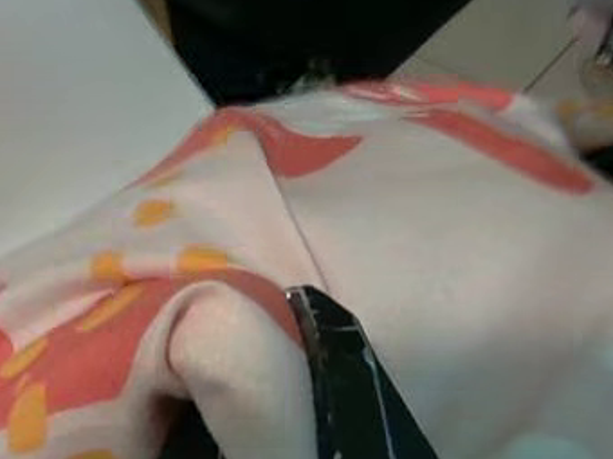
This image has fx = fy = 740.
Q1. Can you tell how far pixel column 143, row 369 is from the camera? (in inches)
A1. 3.1 in

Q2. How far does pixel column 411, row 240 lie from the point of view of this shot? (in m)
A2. 0.125 m

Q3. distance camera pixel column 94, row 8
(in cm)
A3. 51.4 cm

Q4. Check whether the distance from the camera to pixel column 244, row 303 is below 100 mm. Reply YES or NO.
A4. YES

